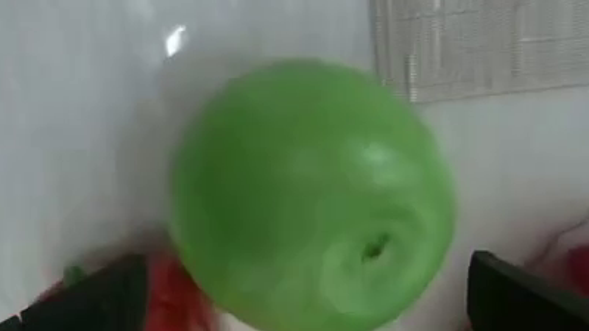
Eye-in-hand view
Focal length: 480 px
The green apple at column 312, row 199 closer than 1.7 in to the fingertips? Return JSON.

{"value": true}

